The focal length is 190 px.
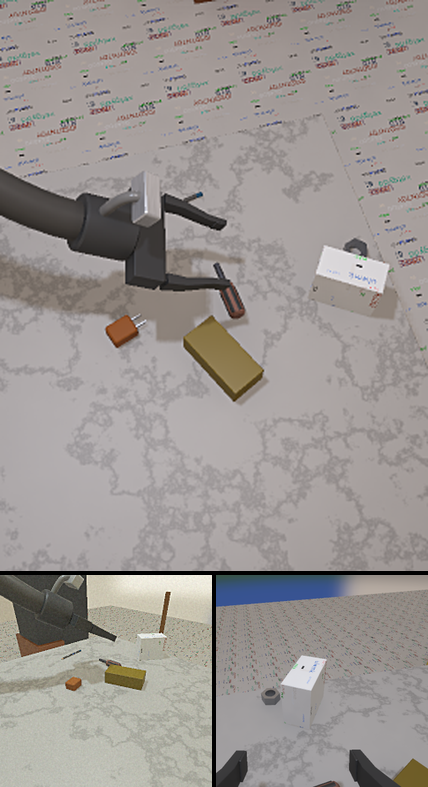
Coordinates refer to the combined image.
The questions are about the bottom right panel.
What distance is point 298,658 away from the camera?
2249 millimetres

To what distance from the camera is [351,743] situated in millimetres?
306

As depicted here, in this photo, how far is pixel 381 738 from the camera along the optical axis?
0.32 meters

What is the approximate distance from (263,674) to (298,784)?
70.79 inches

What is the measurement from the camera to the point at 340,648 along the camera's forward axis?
251.3 centimetres

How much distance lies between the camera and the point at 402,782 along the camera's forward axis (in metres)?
0.22

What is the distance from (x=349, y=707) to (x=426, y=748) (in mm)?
132

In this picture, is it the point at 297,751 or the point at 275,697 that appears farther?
the point at 275,697

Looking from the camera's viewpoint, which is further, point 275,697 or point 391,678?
point 391,678

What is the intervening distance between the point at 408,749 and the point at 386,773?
60 millimetres

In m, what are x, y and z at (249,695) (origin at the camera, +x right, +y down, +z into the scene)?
(-0.148, 0.030, 0.379)

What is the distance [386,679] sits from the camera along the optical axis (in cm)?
45.8

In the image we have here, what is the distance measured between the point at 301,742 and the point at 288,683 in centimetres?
9.5

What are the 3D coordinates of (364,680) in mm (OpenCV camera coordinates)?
(93, -1, 451)

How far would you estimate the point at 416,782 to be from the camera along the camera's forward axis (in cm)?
22.5

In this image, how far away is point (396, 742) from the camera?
12.44 inches
